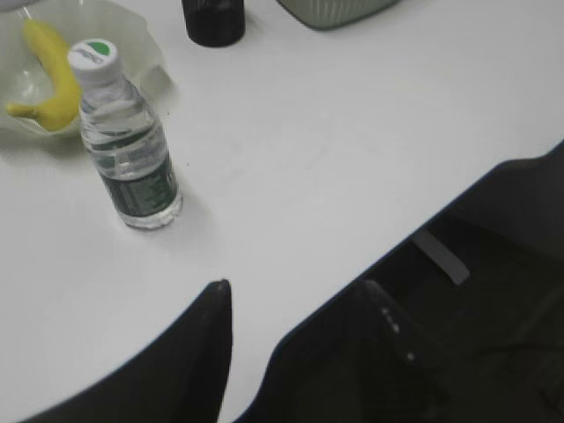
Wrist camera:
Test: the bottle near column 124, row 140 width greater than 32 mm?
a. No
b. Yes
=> b. Yes
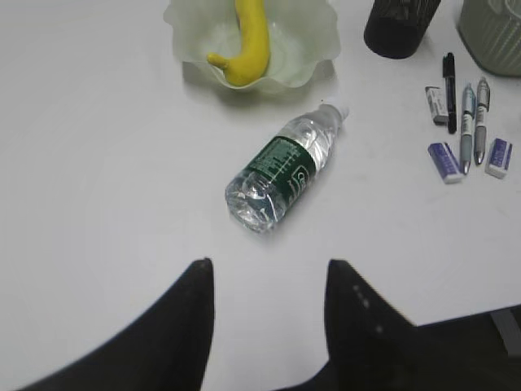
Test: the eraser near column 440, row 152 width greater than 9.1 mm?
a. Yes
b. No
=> a. Yes
